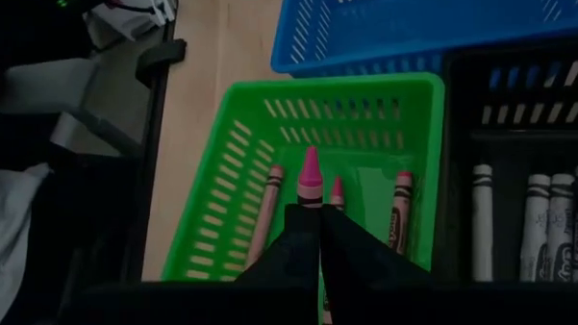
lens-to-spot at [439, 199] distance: 11 centimeters.
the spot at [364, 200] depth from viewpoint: 18 centimeters.
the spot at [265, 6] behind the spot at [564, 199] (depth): 15 centimeters.
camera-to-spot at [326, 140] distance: 19 centimeters.
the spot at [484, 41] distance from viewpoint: 13 centimeters.
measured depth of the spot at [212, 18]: 31 centimeters.
